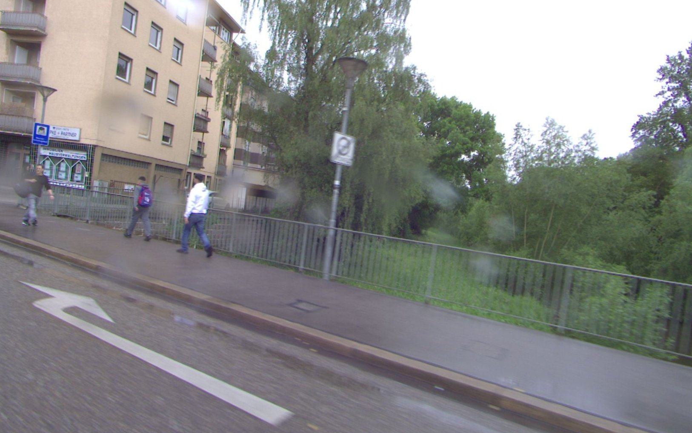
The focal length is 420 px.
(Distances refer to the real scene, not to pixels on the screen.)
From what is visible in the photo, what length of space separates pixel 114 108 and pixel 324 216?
1404 centimetres

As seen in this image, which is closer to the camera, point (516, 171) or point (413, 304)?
point (413, 304)

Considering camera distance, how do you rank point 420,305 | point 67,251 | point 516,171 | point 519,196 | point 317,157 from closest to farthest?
point 67,251, point 420,305, point 317,157, point 519,196, point 516,171

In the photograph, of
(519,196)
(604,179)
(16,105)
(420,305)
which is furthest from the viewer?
(519,196)

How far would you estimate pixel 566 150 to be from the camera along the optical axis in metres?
32.1

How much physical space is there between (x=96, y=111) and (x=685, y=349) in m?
26.6

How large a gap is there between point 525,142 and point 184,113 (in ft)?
91.5

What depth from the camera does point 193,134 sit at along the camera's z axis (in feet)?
123

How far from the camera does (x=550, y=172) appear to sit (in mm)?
33255

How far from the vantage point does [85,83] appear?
922 inches

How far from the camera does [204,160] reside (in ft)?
131

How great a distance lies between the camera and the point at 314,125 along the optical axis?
72.0ft

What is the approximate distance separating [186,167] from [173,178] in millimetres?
2239

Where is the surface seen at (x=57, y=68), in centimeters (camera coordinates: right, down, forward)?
(-1664, -821, 2376)

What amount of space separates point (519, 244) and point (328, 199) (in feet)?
59.4

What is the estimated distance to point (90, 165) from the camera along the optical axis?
2343 centimetres

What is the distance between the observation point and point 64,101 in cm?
2367

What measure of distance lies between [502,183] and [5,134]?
37009mm

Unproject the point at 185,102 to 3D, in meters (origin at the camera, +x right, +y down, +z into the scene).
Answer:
(-12.05, -8.26, 31.19)

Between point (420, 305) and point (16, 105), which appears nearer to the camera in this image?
point (420, 305)

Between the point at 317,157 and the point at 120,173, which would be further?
the point at 120,173

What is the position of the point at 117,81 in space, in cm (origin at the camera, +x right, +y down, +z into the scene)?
(-1341, -761, 2428)

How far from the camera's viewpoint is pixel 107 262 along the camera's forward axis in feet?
24.3
